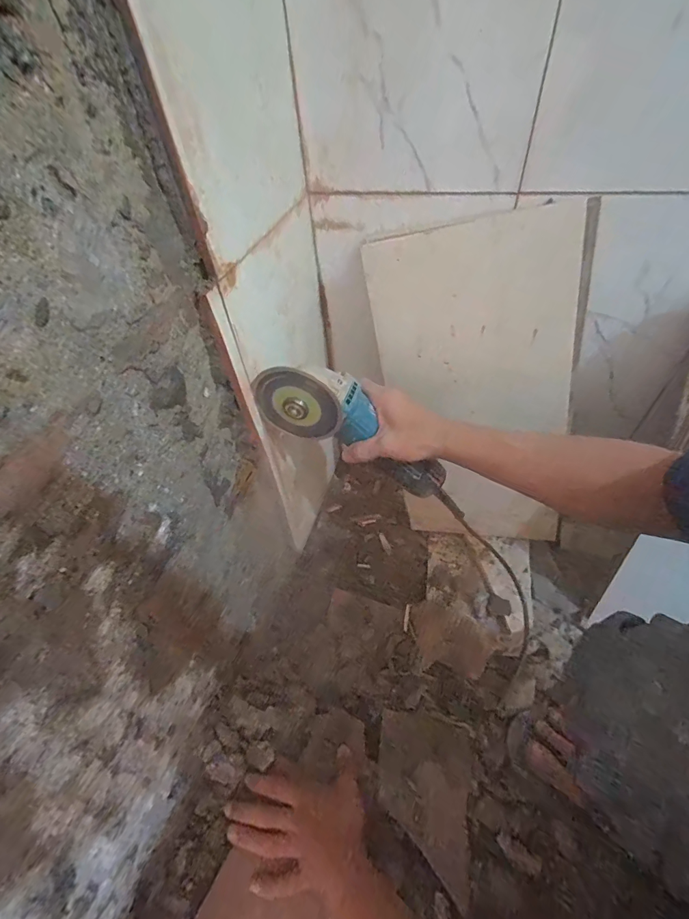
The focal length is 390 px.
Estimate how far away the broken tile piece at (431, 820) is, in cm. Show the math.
Endpoints: (463, 730), (458, 911)
True size ≈ 22.9 cm
Apparent size = sqrt((463 - 458)^2 + (911 - 730)^2) = 181 px
Distance from the camera = focal length * true size / apparent size = 390 * 22.9 / 181 = 49.3 cm
